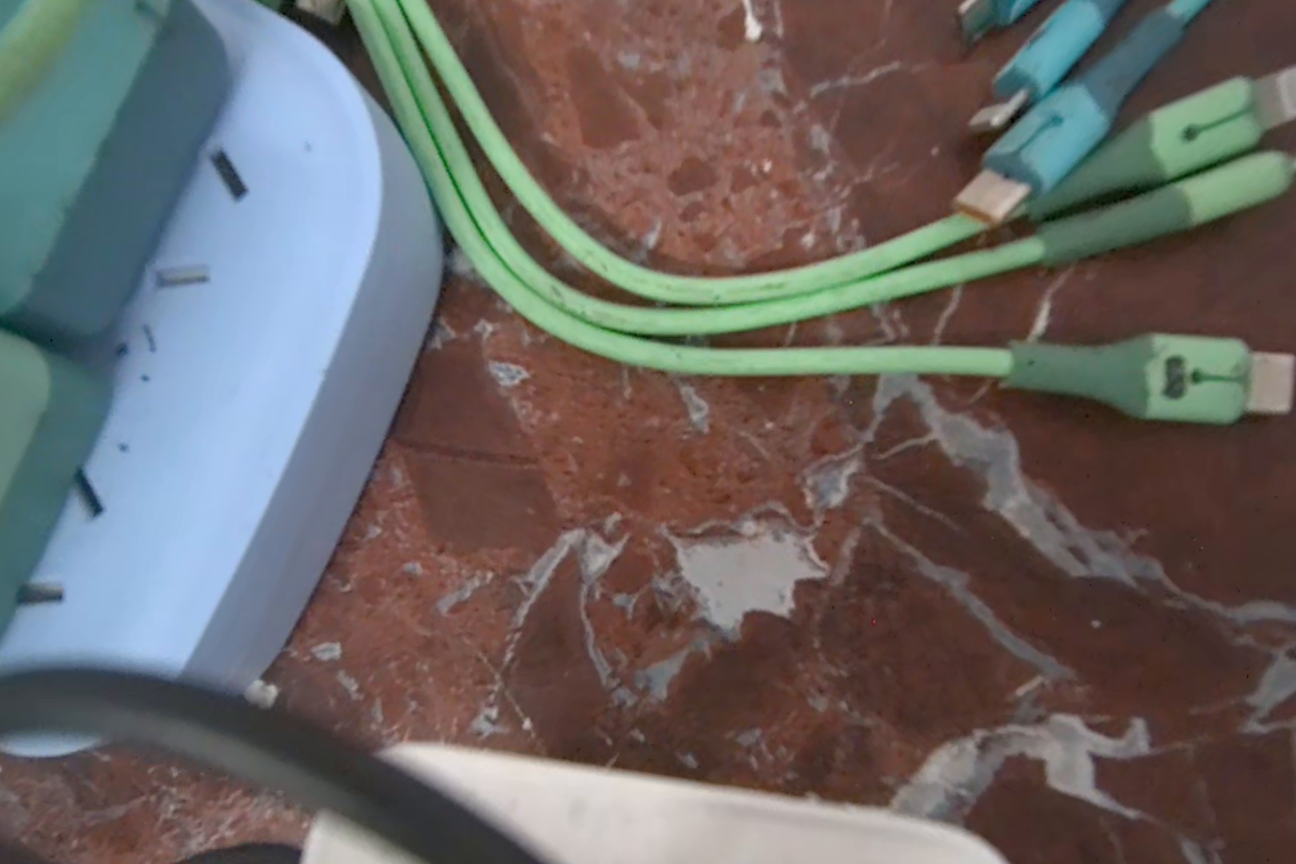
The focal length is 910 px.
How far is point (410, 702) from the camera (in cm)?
14.0
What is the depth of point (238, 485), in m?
0.114
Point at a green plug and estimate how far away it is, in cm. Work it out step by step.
Location: (1190, 378)
Opposite edges: (1012, 366), (1292, 386)
Apparent size = sqrt((1292 - 1012)**2 + (386 - 366)**2) = 281 px
Actual size ~ 3.9 cm
Distance from the camera = focal length * actual size / apparent size = 910 * 3.9 / 281 = 12.6 cm
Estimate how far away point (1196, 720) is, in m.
0.128
